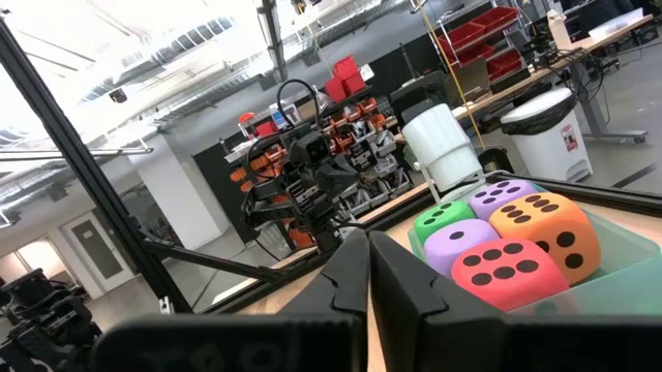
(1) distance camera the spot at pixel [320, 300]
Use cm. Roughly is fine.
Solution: From where the picture was taken, the spot at pixel [320, 300] is about 6 cm away.
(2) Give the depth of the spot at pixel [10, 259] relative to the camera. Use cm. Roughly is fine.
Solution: The distance between the camera and the spot at pixel [10, 259] comes out to 474 cm.
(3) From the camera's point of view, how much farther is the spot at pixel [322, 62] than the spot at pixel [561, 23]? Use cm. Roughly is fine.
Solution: Taking the spot at pixel [561, 23] as the reference, the spot at pixel [322, 62] is farther away by 248 cm.
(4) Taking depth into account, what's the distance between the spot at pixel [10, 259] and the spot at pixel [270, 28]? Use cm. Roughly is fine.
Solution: The direct distance between the spot at pixel [10, 259] and the spot at pixel [270, 28] works out to 494 cm.
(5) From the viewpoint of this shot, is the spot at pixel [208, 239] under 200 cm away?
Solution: no
